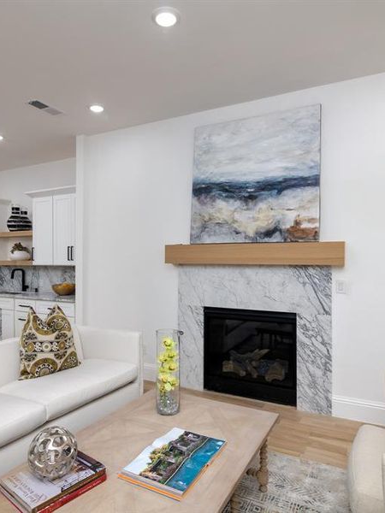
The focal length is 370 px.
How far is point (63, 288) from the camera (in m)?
5.016
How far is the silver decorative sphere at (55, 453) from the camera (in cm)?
147.0
